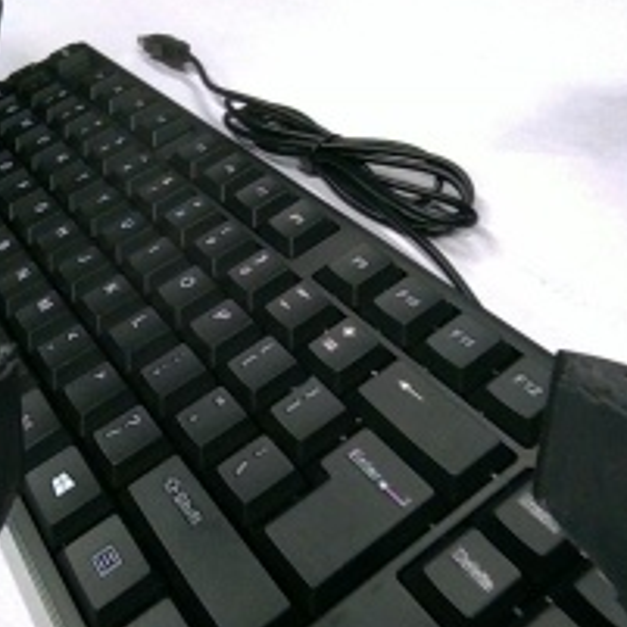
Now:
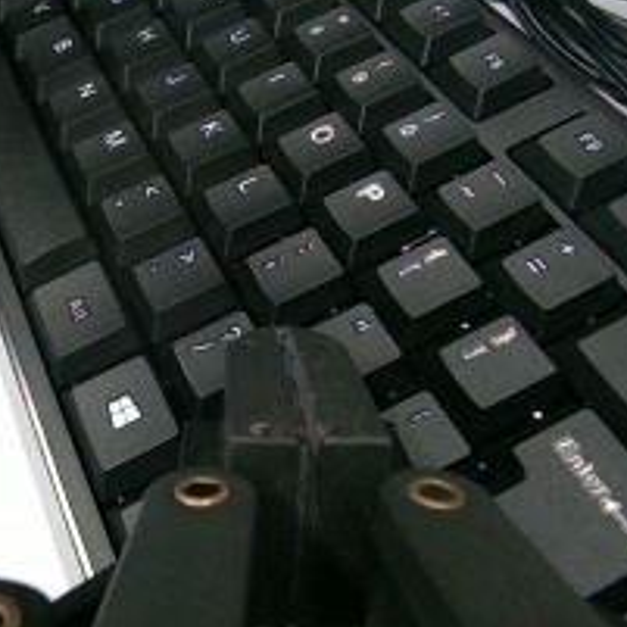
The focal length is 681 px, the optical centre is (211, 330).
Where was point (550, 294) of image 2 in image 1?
[340, 361]
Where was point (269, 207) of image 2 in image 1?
[155, 334]
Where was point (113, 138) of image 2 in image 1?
[44, 304]
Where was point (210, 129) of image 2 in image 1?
[111, 288]
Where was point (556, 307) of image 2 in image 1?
[345, 368]
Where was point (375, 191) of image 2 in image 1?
[225, 313]
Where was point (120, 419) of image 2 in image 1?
[60, 489]
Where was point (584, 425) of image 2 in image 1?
[365, 439]
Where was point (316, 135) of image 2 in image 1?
[183, 282]
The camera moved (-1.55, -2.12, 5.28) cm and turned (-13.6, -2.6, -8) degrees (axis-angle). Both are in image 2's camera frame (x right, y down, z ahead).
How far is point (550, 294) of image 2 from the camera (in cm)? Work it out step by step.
In image 1: (340, 361)
Lens distortion: small
Corrected for the turn = (340, 361) rotated by (13.6, 2.6, 8) degrees = (380, 218)
Disparity in x = 380 - 550 = -170 px
Pixels from centre = 380 - 211 = 169 px
Depth = (focal length * move right - pixels from centre * move ahead) / disparity = (681 * (-1.55) - 169 * 5.28) / (-170) = (-1055.55 - 892.32) / (-170) = -1947.87 / (-170) = 11.5 cm
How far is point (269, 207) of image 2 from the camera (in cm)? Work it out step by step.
In image 1: (155, 334)
Lens distortion: small
Corrected for the turn = (155, 334) rotated by (13.6, 2.6, 8) degrees = (196, 164)
Disparity in x = 196 - 269 = -73 px
Pixels from centre = 196 - 211 = -15 px
Depth = (focal length * move right - pixels from centre * move ahead) / disparity = (681 * (-1.55) - (-15) * 5.28) / (-73) = (-1055.55 - (-79.2)) / (-73) = -976.35 / (-73) = 13.4 cm
